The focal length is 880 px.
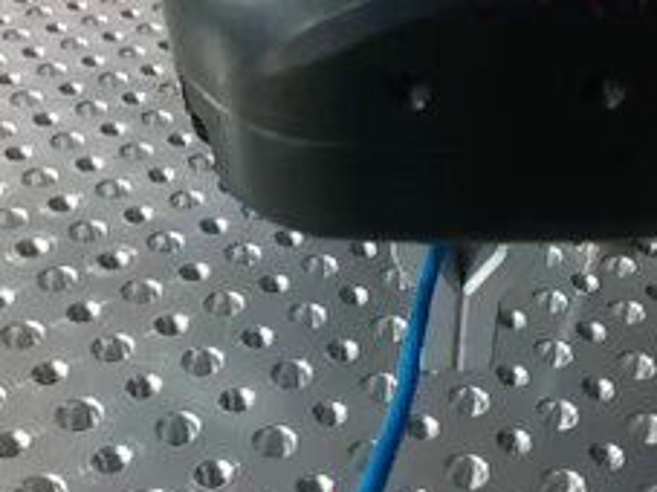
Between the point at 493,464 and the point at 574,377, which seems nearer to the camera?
the point at 493,464

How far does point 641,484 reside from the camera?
176mm

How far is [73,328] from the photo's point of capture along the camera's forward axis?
7.99 inches

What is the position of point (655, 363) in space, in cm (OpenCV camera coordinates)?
(7.9, 2.8, 20.6)

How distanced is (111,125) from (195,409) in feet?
0.394

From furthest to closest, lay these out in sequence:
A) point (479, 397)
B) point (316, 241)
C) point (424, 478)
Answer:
point (316, 241) > point (479, 397) > point (424, 478)

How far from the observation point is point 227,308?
215 mm

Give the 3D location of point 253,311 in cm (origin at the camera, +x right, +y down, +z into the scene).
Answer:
(-1.8, 1.6, 21.2)

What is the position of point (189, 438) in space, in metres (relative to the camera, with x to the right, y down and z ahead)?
(-0.029, 0.040, 0.181)

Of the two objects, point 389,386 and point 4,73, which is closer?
point 389,386

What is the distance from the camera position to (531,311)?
21.8cm

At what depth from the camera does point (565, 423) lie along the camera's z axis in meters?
0.190

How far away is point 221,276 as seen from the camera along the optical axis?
22.2cm

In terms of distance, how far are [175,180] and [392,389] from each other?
0.317 feet

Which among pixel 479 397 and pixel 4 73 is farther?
pixel 4 73

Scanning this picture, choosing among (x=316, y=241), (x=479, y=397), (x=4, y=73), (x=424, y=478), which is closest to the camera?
(x=424, y=478)

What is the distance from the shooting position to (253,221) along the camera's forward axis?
24.0 centimetres

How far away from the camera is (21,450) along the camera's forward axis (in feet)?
0.580

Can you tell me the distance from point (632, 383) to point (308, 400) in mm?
76

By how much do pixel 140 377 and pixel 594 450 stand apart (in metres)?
0.099

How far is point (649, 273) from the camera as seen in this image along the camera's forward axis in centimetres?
23.5

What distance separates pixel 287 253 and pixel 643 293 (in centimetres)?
9.5
